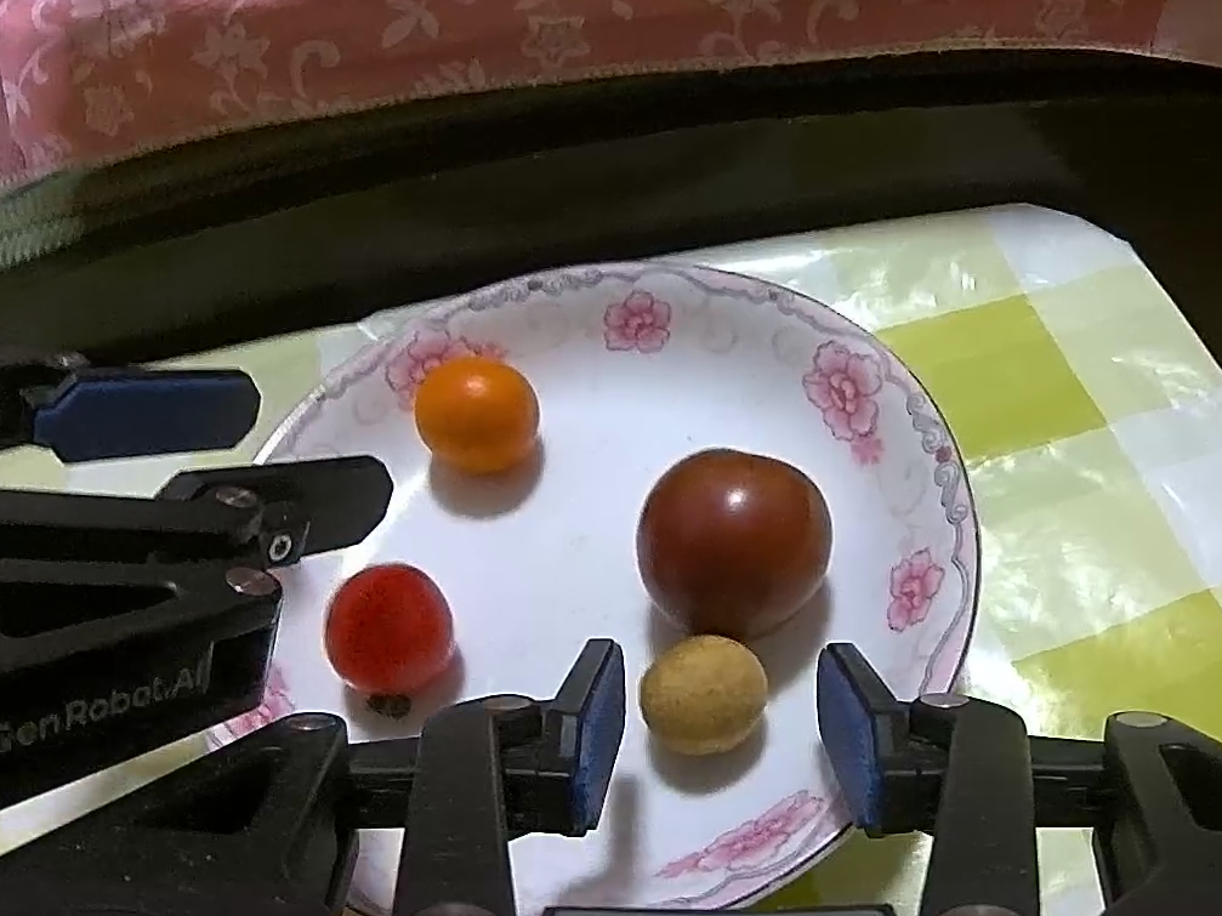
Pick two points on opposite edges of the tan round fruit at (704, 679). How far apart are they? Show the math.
Real size ≈ 2.4 cm
Edges: (704, 636), (704, 756)
Apparent size = 756 - 636 = 120 px
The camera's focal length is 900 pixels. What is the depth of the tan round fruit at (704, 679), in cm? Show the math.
Distance = focal length · real size / apparent size = 900 · 2.4 / 120 = 18.0 cm
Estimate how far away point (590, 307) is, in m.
0.25
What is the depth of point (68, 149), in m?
0.25
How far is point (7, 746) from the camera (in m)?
0.07
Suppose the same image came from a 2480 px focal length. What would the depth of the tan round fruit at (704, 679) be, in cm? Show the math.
Distance = focal length · real size / apparent size = 2480 · 2.4 / 120 = 49.6 cm
